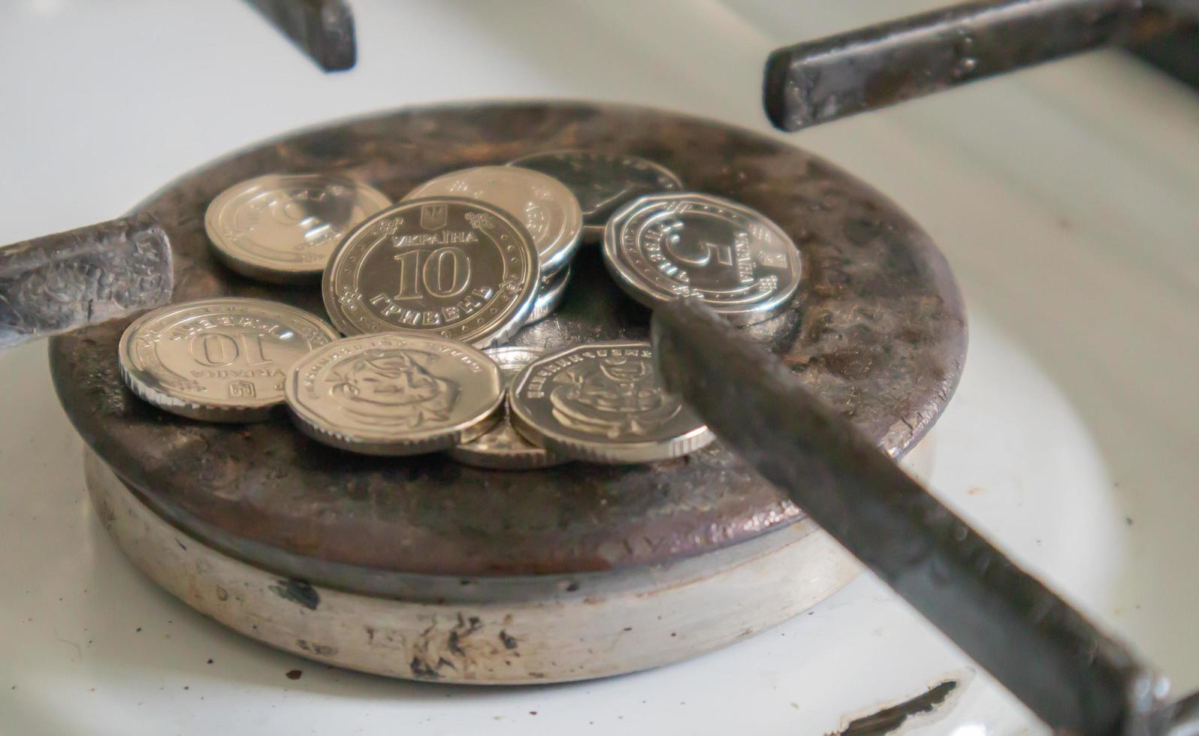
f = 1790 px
Query: Guess the length of the silver coin @ x=217, y=355.
Result: 2.3 cm
